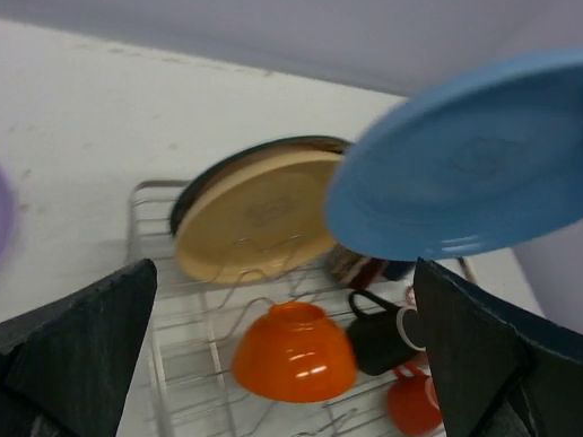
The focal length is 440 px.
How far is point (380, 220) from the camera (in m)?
0.297
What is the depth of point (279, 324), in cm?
38.2
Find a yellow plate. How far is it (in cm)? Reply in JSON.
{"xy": [255, 227], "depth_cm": 43.0}
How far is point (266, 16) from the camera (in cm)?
65.2
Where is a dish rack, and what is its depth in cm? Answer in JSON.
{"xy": [223, 434], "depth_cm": 41.1}
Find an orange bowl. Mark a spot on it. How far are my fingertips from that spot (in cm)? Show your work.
Where the fingertips would meet: pixel (279, 287), depth ~ 14.8 cm
Orange bowl: pixel (293, 357), depth ~ 36.7 cm
Ahead = object depth - fingertip depth = 36.7 - 14.8 = 21.9 cm
Right of the fingertips ~ -0.1 cm
Down from the fingertips ~ 9.5 cm
Straight-line distance = sqrt(ahead**2 + right**2 + down**2) = sqrt(21.9**2 + (-0.1)**2 + 9.5**2) = 23.9 cm
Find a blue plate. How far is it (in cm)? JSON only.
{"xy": [484, 165], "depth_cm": 27.6}
